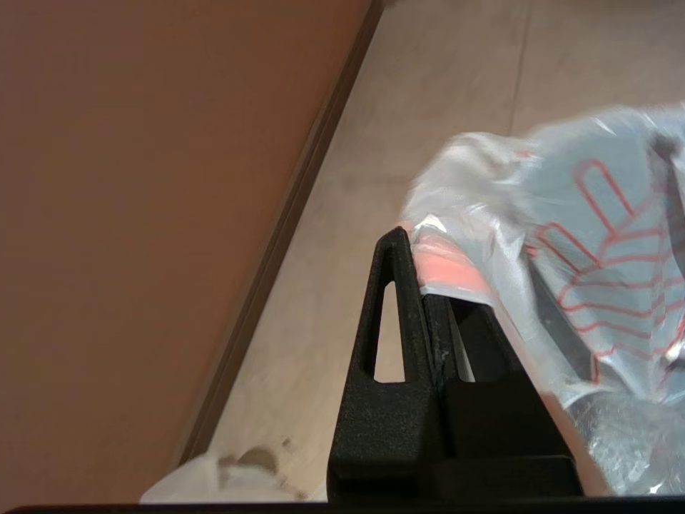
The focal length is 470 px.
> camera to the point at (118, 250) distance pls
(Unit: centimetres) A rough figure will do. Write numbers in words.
Forty-six centimetres
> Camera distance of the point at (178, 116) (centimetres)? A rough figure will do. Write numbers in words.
Fifty-two centimetres
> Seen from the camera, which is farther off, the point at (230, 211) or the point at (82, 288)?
The point at (230, 211)
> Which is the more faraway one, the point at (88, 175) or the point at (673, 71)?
The point at (673, 71)
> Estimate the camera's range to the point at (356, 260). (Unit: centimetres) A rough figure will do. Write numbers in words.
Fifty-nine centimetres
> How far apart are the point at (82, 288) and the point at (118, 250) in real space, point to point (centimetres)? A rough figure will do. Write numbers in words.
Five centimetres
